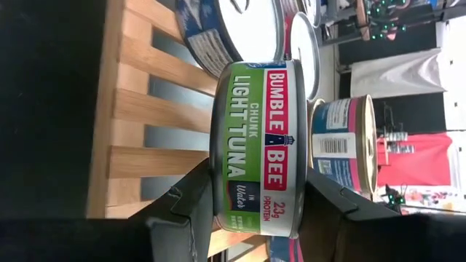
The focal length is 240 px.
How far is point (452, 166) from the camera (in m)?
3.37
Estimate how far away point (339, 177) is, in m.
0.19
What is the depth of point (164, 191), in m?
0.13
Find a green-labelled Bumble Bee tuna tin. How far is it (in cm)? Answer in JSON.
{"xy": [259, 145], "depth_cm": 8.2}
